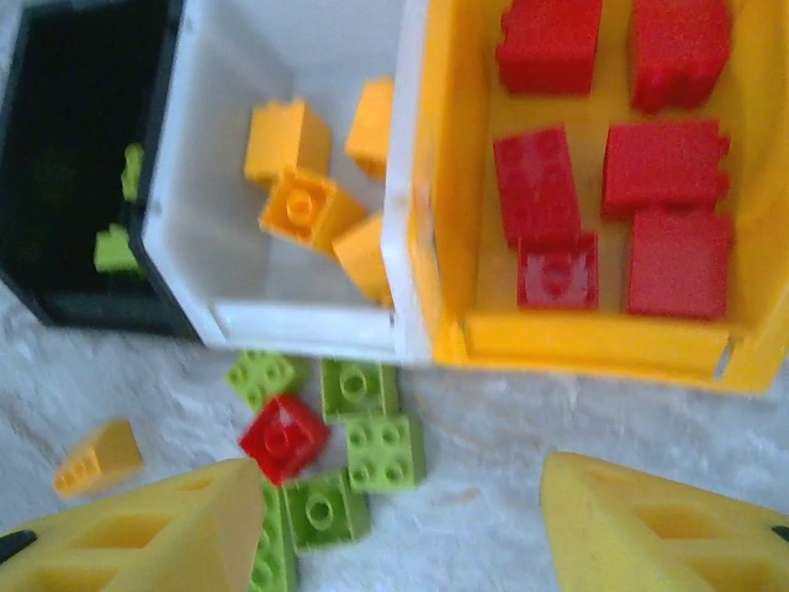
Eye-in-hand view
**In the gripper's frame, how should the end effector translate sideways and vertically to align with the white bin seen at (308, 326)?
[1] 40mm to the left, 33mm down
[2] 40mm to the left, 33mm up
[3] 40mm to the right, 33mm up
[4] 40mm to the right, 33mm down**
1

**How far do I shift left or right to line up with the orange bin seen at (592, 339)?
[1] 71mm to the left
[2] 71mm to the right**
2

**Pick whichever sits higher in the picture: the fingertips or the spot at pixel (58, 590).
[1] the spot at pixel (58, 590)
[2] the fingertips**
2

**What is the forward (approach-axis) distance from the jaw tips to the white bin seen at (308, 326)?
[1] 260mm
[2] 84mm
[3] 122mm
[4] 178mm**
3

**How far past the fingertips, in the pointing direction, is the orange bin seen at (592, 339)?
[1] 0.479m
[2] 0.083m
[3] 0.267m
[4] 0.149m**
2

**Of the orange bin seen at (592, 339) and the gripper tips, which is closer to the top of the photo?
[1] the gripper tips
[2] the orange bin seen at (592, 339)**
2

